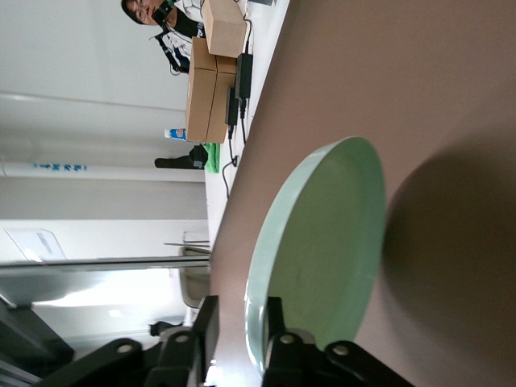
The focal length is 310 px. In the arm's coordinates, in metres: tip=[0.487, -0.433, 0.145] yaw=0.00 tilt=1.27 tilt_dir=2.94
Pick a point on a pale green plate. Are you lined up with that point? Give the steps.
Pale green plate: pixel (316, 257)
Where the gripper would land if lowered straight down: (458, 291)
Offset right in the image ≈ -0.020 m
Offset up in the image ≈ 0.026 m
Image right, in the arm's axes = (cos(yaw), sin(yaw)) = (cos(0.00), sin(0.00)) = (1.000, 0.000)
Image up, in the arm's axes = (-sin(yaw), cos(yaw)) = (0.000, 1.000)
Move = offset right × image right + offset up × image up = -0.020 × (1.000, 0.000) + 0.026 × (0.000, 1.000) = (-0.020, 0.026) m
Target = tip + move = (0.487, -0.433) + (-0.020, 0.026) = (0.467, -0.407) m
Length of the move = √((-0.020)² + 0.026²) = 0.033 m
Lined up (within 0.02 m)? 0.033 ≥ 0.02, so no
